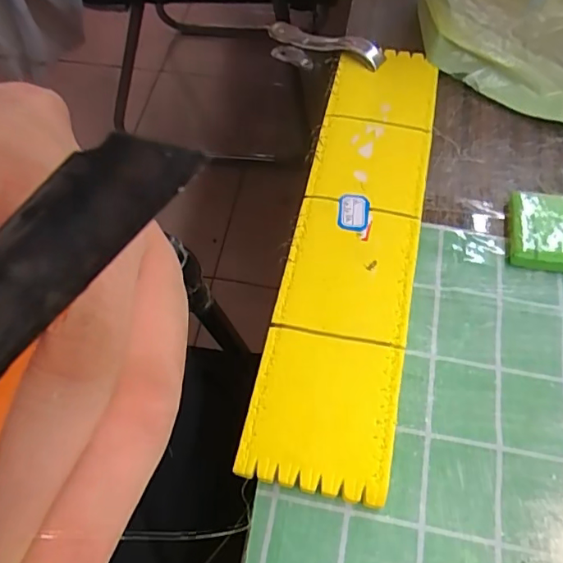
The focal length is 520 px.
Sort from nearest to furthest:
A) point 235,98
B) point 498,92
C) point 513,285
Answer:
point 513,285, point 498,92, point 235,98

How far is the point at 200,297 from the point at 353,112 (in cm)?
19.6

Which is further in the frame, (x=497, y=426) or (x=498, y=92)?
(x=498, y=92)

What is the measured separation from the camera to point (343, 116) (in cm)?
40.2

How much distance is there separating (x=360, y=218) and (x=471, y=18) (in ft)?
0.651

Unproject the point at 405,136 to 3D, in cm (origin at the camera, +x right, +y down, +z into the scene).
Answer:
(9.1, -10.7, 38.6)

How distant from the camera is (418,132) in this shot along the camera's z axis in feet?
1.268

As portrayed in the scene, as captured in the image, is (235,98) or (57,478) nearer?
(57,478)

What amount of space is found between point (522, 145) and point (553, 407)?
7.99 inches

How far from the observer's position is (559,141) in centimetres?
39.8

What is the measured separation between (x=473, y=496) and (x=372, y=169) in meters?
0.220

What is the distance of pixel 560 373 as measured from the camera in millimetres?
309

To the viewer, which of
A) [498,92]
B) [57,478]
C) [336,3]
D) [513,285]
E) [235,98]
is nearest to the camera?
[57,478]

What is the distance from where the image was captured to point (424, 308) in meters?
0.332

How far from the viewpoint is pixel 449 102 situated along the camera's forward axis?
41.7 cm

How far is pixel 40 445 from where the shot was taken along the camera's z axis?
0.071 metres

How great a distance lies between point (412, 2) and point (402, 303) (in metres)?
0.316

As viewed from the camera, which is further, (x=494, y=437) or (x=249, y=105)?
(x=249, y=105)

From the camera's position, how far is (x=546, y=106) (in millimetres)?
408

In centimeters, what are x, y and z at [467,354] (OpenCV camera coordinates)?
(11.2, 4.4, 31.7)

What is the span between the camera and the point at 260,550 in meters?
0.267

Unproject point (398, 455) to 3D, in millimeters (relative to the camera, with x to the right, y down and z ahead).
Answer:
(65, 96, 289)

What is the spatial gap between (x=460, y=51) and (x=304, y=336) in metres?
0.278
